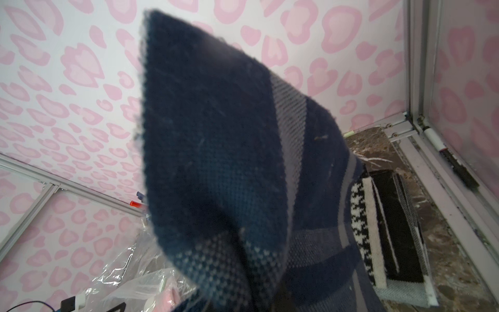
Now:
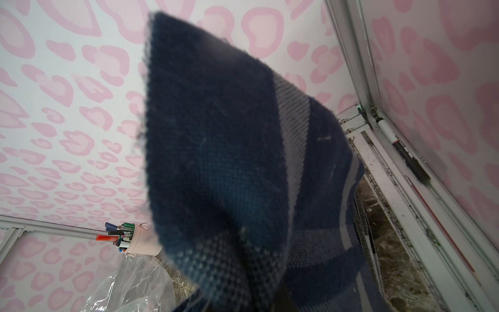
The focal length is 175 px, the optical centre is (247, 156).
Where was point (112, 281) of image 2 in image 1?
[131, 252]
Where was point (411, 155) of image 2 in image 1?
[459, 163]
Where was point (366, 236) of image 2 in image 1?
[416, 227]
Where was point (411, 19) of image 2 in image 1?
out of view
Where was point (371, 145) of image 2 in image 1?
[418, 149]
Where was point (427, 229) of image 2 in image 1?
[475, 229]
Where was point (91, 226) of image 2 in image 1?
[116, 195]
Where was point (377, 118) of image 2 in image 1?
[423, 127]
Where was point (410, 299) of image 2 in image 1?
[459, 287]
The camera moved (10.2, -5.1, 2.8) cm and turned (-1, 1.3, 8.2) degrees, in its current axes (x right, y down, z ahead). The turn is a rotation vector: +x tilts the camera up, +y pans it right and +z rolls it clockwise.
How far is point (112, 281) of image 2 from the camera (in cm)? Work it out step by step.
Same point in image 1: (131, 252)
Lens distortion: small, but non-square pixels can throw off triangulation
Estimated depth ≈ 82.8 cm
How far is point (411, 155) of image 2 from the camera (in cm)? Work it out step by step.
Same point in image 1: (459, 163)
Lens distortion: small
Without the rotation = (459, 163) rotated by (1, -1.3, -8.2) degrees = (448, 131)
Parallax in x = 448 - 411 = 37 px
Pixels from centre = 448 - 247 = 201 px
Depth = (focal length · move right - pixels from centre · move ahead) / parallax = (175 · 10.2 - 201 · 2.8) / 37 = (1785 - 562.8) / 37 = 1222.2 / 37 = 33.0 cm
